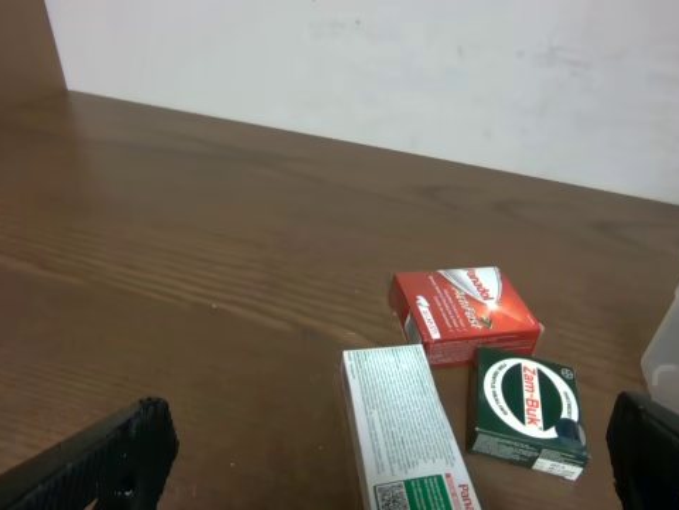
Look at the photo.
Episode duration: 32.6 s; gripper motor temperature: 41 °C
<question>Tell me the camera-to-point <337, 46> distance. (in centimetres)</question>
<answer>around 54.7 centimeters</answer>
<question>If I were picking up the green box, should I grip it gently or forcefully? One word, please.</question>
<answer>Gently</answer>
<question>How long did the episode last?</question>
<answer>32.6 seconds</answer>
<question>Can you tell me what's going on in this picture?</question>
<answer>Two black gripper fingers reach over a brown tabletop holding a red Panadol box, a green Zam-Buk box and a mostly white box, with a pale wall behind.</answer>
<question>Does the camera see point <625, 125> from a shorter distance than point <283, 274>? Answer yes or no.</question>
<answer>no</answer>
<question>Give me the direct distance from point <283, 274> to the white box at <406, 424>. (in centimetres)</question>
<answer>around 17.7 centimeters</answer>
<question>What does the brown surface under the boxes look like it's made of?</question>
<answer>Wood or wood veneer</answer>
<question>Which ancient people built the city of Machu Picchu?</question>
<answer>The Inca built Machu Picchu.</answer>
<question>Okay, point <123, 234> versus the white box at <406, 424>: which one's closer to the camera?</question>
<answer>the white box at <406, 424></answer>
